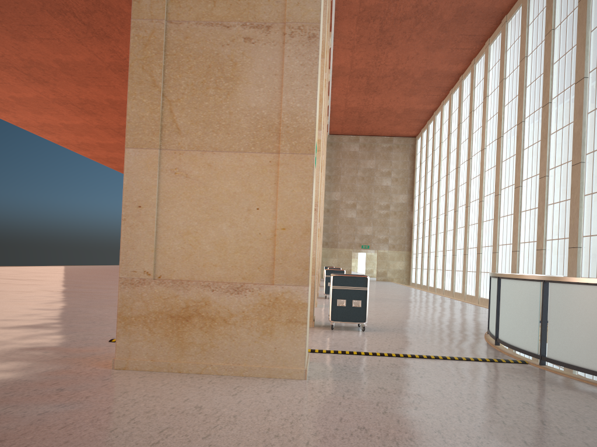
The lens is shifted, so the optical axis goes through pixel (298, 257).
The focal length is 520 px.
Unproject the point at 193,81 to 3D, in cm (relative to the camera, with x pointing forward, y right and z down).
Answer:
(820, -166, -279)

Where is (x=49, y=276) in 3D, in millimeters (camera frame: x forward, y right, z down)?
(37770, -18246, 1386)

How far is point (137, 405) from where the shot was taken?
625 cm

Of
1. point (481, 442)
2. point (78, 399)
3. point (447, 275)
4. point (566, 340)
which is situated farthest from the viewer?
point (447, 275)

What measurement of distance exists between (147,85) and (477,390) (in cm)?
699

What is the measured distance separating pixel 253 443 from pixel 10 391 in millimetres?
3550

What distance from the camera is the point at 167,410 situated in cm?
610

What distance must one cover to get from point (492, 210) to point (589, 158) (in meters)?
11.7

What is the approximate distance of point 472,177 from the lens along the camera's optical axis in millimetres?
37357

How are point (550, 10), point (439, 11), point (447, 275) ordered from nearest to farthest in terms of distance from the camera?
point (550, 10)
point (439, 11)
point (447, 275)

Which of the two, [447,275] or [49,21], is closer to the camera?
[49,21]

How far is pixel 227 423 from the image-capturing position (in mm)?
5721

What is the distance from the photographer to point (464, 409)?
672cm

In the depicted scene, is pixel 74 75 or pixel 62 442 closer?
pixel 62 442

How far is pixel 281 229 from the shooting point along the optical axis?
808cm

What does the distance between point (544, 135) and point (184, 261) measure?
2233 centimetres

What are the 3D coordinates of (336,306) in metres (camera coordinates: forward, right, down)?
(14.16, 1.03, 1.35)

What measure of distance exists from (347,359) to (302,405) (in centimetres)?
340

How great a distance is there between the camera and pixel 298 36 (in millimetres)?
8102

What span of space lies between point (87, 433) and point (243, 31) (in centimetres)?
627

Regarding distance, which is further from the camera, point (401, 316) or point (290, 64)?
point (401, 316)

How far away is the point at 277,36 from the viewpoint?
26.7 feet

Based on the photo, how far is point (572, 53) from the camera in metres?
22.6
